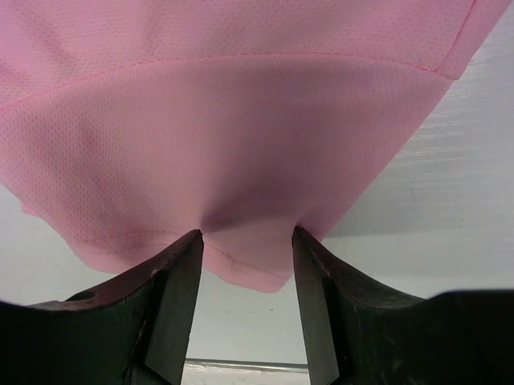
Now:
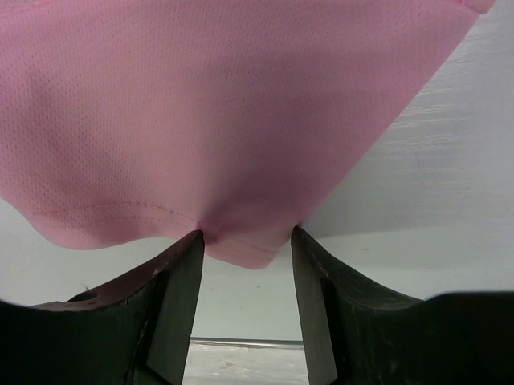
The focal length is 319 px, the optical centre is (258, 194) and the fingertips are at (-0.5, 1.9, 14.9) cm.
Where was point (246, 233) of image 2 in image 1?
[257, 256]
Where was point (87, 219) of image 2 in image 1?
[121, 246]
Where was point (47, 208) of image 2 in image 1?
[88, 236]
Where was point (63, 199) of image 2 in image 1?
[101, 228]
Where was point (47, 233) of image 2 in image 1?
[87, 259]
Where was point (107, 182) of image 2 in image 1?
[138, 213]
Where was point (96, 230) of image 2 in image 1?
[128, 256]
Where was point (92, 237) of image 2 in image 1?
[124, 262]
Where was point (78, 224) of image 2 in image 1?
[113, 251]
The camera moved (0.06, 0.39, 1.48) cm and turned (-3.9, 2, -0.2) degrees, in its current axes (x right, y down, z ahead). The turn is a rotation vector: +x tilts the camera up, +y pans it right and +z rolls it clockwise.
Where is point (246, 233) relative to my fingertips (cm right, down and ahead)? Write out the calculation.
Match in image 1: (257, 256)
Lens distortion: small
Without the rotation = (257, 256) rotated by (3.9, -2, 0.2) degrees = (246, 234)
Disparity in y = 234 - 233 = 1 px, too small to triangulate
Depth by eye ≈ 14.8 cm
Right of the camera = (x - centre x) × depth / focal length = (246 - 258) × 14.8 / 319 = -0.6 cm
Down from the camera = (y - centre y) × depth / focal length = (233 - 194) × 14.8 / 319 = 1.8 cm
From the fingertips = (right, down, depth) - fingertips = (-0.6, 1.8, 14.8) - (-0.5, 1.9, 14.9) = (-0.1, -0.1, -0.1) cm
Would the fingertips close on that exact spot? yes
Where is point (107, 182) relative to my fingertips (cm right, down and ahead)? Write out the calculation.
Match in image 1: (138, 213)
Lens distortion: small
Without the rotation = (138, 213) rotated by (3.9, -2, 0.2) degrees = (125, 191)
Disparity in x = 125 - 107 = 18 px
Pixels from centre = 125 - 258 = -133 px
Depth = (focal length × move right - pixels from centre × move ahead) / disparity = (319 × 0.06 - (-133) × 1.48) / 18 = (19.14 - (-196.84)) / 18 = 215.98 / 18 = 12.0 cm
Right of the camera = (x - centre x) × depth / focal length = (107 - 258) × 12.0 / 319 = -5.7 cm
Down from the camera = (y - centre y) × depth / focal length = (182 - 194) × 12.0 / 319 = -0.5 cm
From the fingertips = (right, down, depth) - fingertips = (-5.7, -0.5, 12.0) - (-0.5, 1.9, 14.9) = (-5.2, -2.4, -2.9) cm
Would the fingertips close on that exact spot? no
